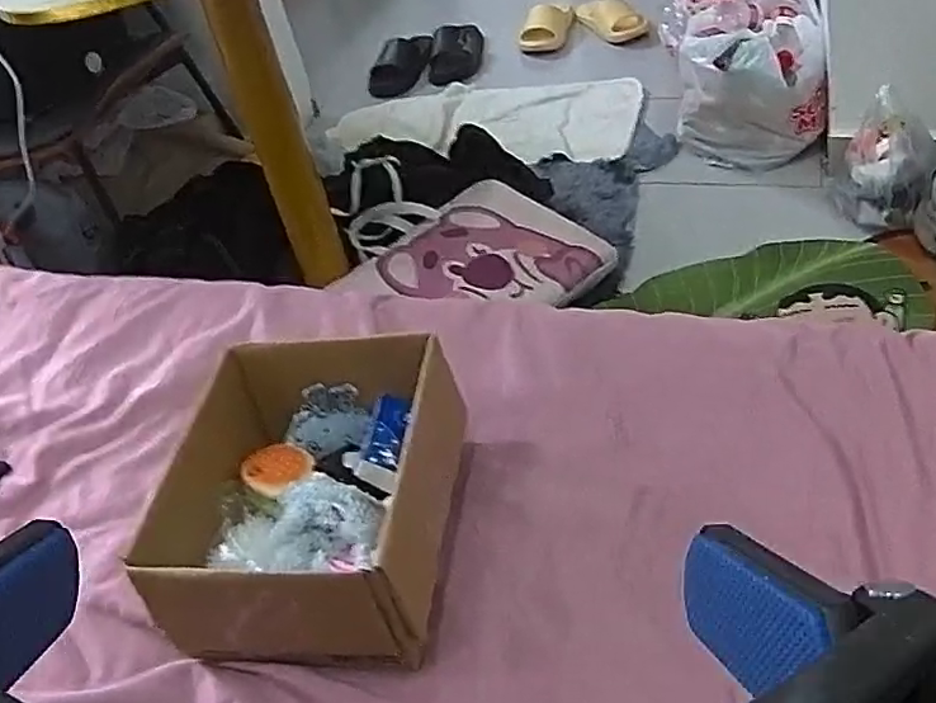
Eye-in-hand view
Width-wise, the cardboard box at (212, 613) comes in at 168 millimeters.
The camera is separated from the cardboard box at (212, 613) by 469 millimeters.
